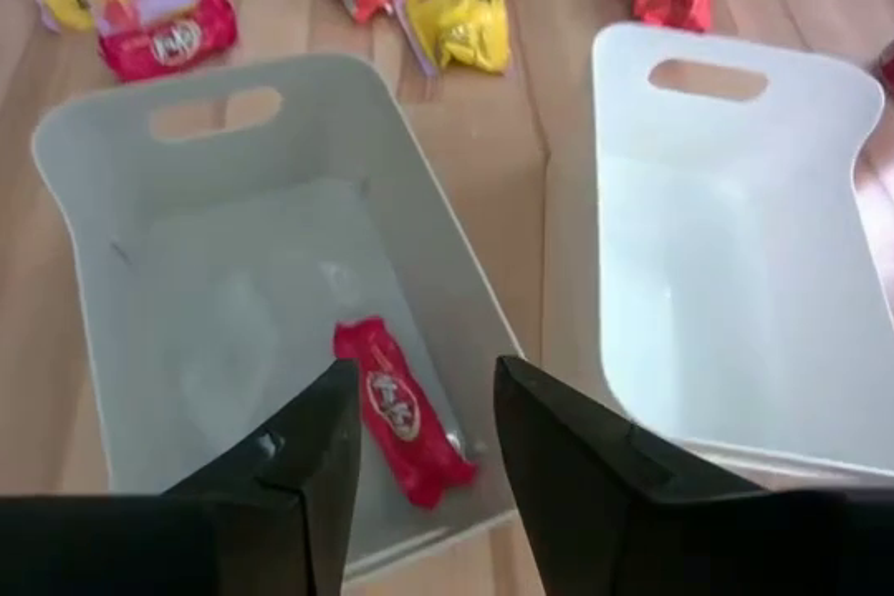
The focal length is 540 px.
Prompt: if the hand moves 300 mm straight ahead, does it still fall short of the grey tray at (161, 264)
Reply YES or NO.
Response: NO

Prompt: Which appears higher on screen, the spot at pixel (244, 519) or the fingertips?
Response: The fingertips are higher in the photo.

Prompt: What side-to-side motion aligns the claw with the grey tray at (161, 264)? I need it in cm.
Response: I'd say 12.2 cm left.

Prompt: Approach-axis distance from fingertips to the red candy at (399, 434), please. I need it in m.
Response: About 0.091 m.

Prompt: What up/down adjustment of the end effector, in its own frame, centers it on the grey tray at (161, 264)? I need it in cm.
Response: Move the gripper 2.2 cm down.

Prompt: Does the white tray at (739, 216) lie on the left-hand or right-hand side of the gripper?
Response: Right, I think.

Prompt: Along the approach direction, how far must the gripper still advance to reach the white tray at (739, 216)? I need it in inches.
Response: About 8.1 in along the axis.

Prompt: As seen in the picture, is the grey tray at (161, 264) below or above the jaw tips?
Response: The grey tray at (161, 264) appears above the jaw tips in the picture.

